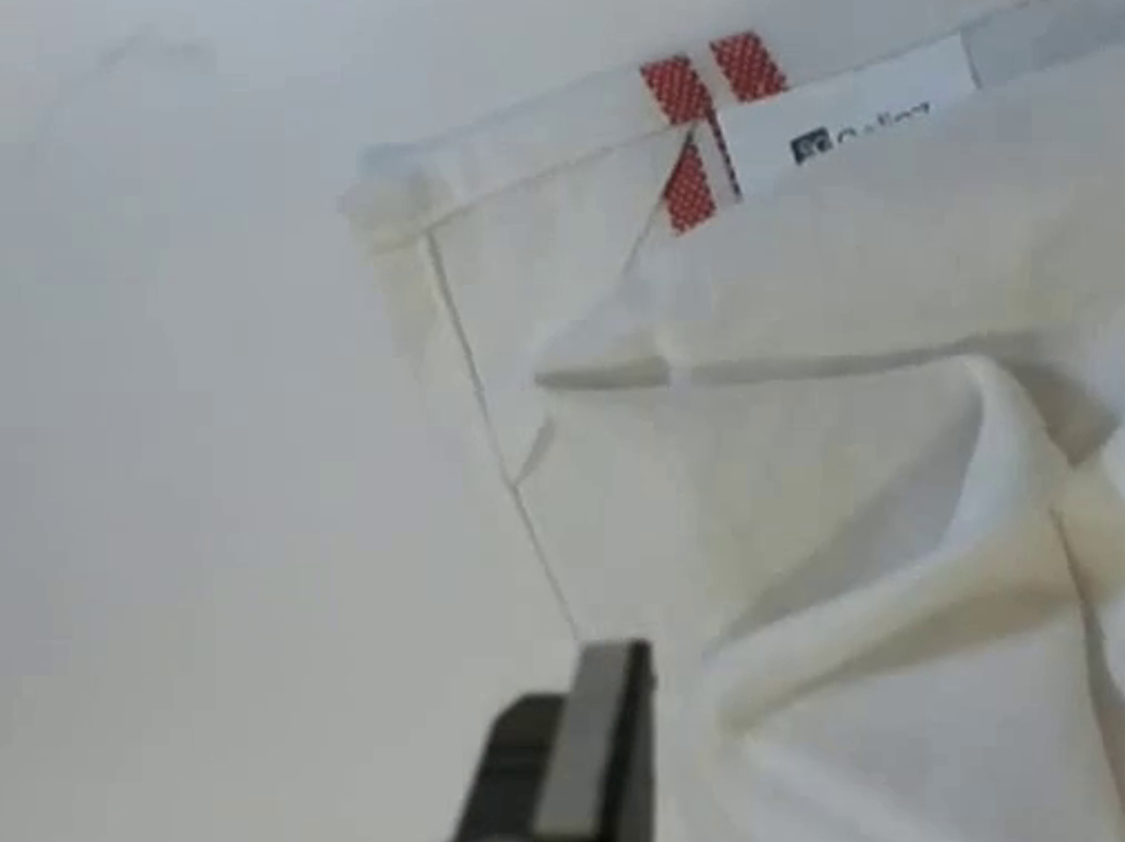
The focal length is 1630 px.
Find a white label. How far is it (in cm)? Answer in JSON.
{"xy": [788, 129], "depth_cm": 30.9}
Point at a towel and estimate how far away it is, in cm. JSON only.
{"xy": [1112, 356], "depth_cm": 27.9}
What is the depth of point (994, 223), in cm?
27.8
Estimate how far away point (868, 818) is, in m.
0.273
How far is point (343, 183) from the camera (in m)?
0.340
